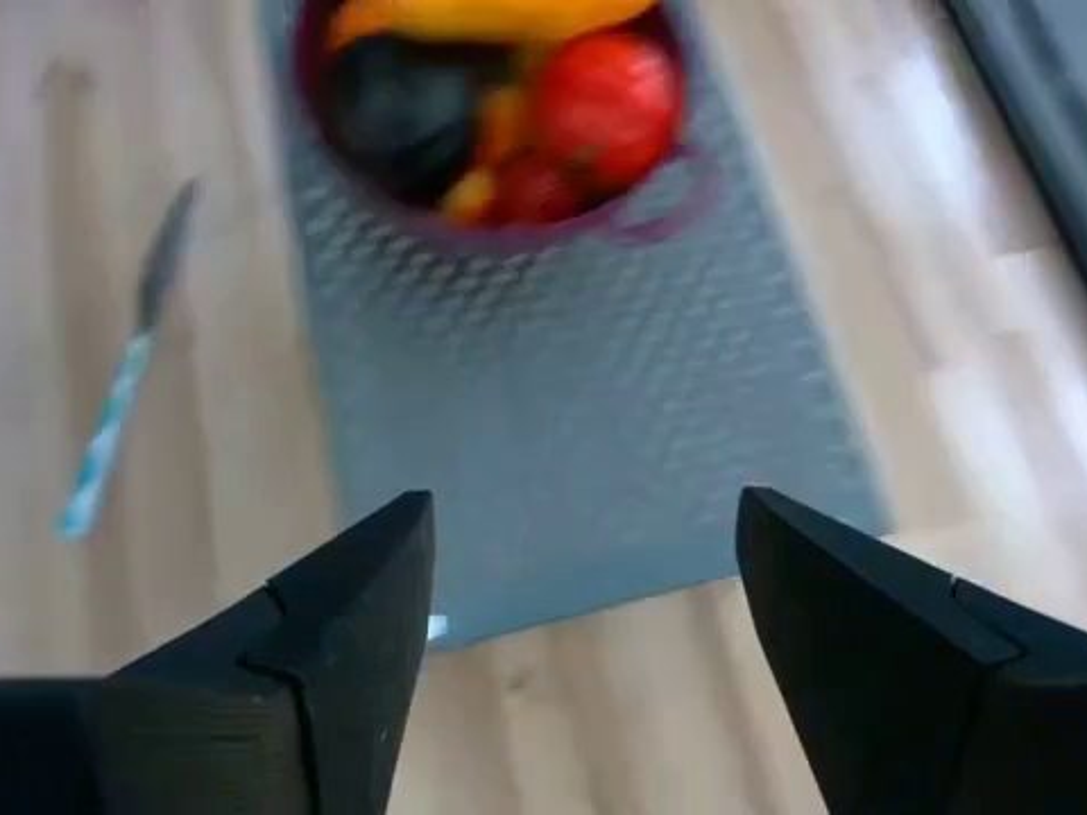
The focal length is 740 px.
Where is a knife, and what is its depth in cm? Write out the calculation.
Pixel: (166, 250)
Opposite edges: (72, 539), (189, 182)
Apparent size = √((189 - 72)² + (539 - 182)²) = 376 px
True size ≈ 23.0 cm
Depth = focal length × true size / apparent size = 740 × 23.0 / 376 = 45.3 cm
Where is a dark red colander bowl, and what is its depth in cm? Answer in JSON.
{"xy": [499, 238], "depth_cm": 25.7}
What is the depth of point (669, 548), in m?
0.293
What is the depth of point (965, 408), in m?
0.473
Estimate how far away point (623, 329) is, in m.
0.320
